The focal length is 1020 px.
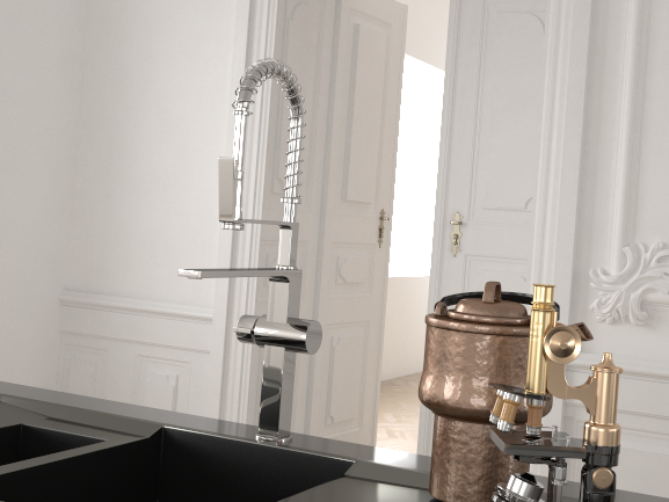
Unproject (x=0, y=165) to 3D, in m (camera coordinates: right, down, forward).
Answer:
(-1.44, -0.37, 4.51)

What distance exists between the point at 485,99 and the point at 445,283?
0.85 metres

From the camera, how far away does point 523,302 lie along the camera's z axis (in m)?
1.41

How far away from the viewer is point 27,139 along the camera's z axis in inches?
182

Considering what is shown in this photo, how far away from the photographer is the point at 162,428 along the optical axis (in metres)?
1.64

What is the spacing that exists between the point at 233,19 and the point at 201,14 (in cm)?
18

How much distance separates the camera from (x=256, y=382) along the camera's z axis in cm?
458

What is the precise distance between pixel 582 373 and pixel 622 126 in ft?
3.01

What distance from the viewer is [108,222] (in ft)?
15.8

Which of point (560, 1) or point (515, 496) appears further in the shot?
point (560, 1)

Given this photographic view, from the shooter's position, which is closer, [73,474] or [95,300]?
[73,474]

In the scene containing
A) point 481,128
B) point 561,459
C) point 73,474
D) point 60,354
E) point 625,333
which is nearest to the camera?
point 561,459

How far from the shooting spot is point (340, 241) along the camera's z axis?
5.07m

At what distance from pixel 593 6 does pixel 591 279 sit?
102cm

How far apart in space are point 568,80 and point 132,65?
6.81 ft

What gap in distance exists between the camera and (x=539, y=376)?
1.09 metres

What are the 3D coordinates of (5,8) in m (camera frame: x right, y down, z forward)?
(-1.41, -1.04, 4.45)

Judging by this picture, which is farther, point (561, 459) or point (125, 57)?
point (125, 57)

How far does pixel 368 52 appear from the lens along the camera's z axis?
16.7 ft

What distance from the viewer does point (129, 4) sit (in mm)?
4774

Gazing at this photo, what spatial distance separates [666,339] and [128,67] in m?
2.69

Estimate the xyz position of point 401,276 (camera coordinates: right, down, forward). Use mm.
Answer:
(550, 206, 8338)

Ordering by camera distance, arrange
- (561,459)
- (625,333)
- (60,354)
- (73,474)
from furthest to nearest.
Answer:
(60,354)
(625,333)
(73,474)
(561,459)
